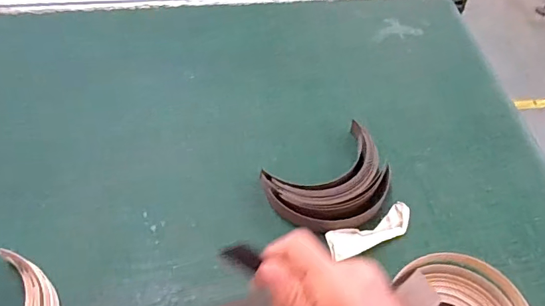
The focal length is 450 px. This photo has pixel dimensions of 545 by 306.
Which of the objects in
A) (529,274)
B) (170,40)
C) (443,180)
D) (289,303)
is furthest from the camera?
(170,40)

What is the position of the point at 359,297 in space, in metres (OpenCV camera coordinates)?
(0.049, 0.082, 0.254)

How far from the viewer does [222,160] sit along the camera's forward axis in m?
0.61

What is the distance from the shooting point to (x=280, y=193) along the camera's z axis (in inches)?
21.33

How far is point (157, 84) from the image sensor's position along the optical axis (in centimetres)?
69.8

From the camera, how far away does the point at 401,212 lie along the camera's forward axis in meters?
0.54

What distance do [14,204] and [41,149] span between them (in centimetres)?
9.0

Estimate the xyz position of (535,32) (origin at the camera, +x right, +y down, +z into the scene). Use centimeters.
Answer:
(129.6, -59.6, 221.4)

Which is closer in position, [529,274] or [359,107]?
[529,274]

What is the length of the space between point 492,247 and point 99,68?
0.62m

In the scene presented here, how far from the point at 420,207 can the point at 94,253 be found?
1.288ft

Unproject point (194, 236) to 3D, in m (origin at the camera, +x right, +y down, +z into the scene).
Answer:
(-0.094, 0.101, 0.537)

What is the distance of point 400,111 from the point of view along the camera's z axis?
2.146 ft

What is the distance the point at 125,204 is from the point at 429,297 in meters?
0.38

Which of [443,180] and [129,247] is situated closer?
[129,247]

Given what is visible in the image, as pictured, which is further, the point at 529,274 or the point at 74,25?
the point at 74,25

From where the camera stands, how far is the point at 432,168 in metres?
0.59

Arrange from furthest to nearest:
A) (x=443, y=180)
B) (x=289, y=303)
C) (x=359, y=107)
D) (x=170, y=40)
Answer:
(x=170, y=40) > (x=359, y=107) > (x=443, y=180) > (x=289, y=303)

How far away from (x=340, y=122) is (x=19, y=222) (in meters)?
0.43

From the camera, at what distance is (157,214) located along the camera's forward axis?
55.5cm

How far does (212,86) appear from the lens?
2.258ft

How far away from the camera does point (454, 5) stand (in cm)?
83.6

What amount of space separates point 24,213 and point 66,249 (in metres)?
0.08
